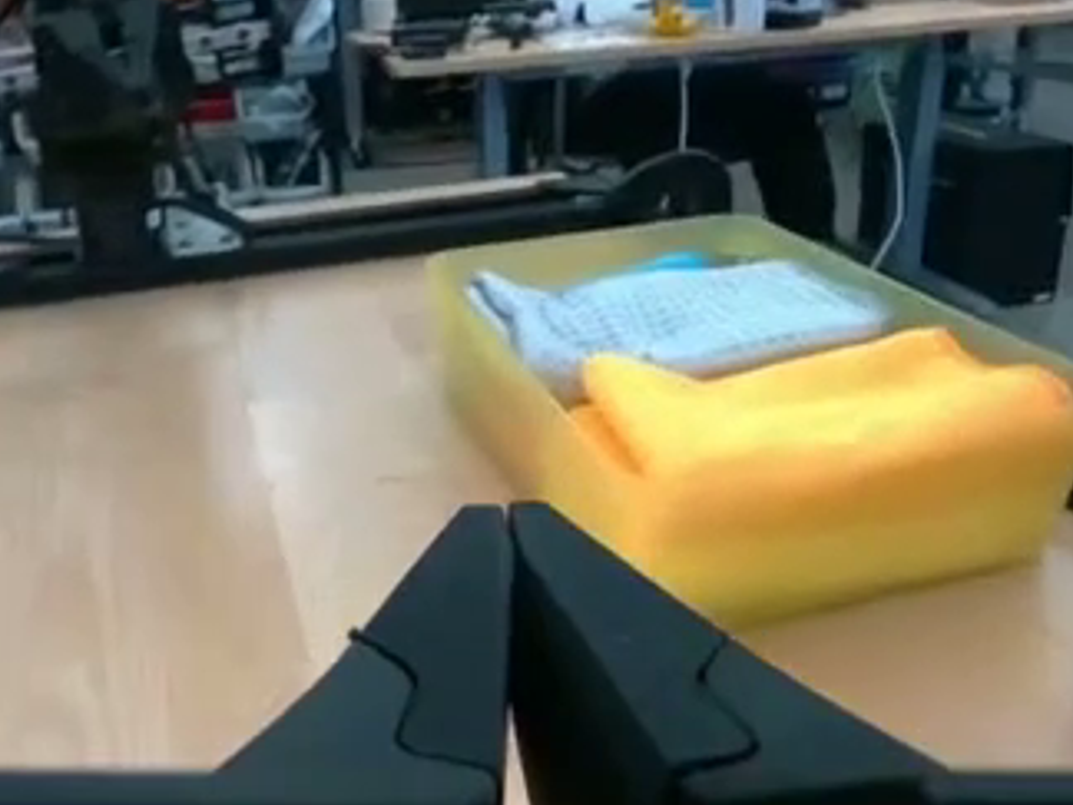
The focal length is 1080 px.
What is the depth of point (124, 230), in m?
0.717
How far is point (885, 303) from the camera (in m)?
0.453
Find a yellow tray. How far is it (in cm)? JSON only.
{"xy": [945, 525], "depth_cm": 36.0}
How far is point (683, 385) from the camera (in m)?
0.390
